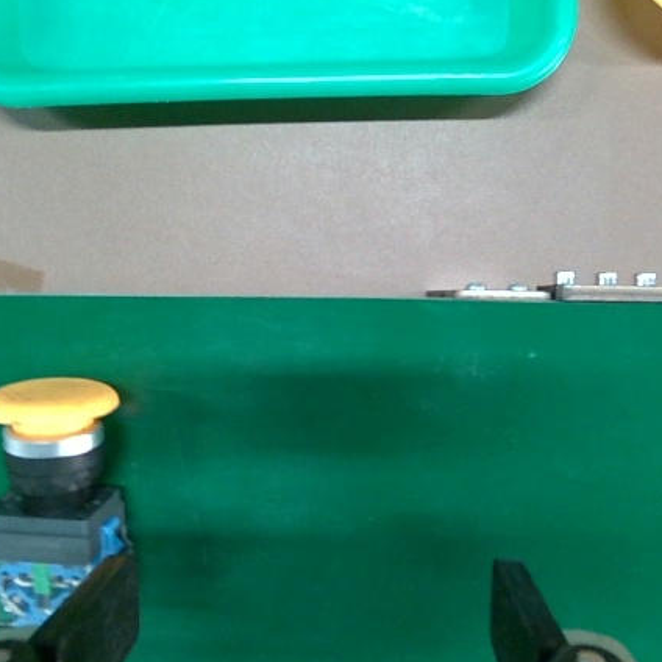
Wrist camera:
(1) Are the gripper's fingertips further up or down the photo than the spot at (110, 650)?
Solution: up
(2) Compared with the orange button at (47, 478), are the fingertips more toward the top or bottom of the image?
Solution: bottom
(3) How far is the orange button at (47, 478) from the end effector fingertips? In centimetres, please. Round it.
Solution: 9
